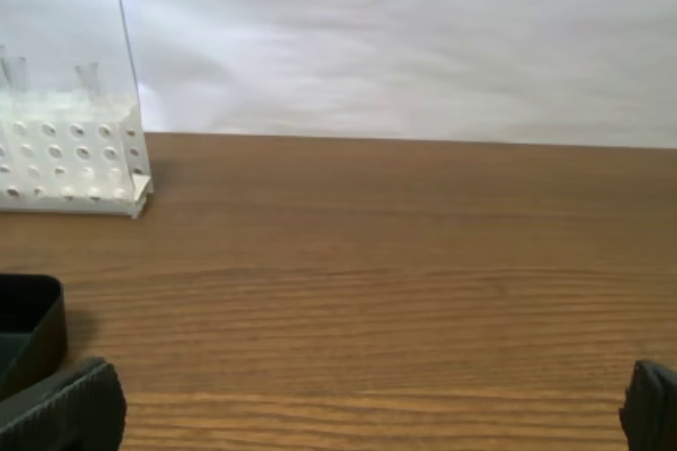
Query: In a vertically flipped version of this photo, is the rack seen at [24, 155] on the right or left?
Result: Left.
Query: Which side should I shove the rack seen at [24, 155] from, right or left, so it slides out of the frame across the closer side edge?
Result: Right.
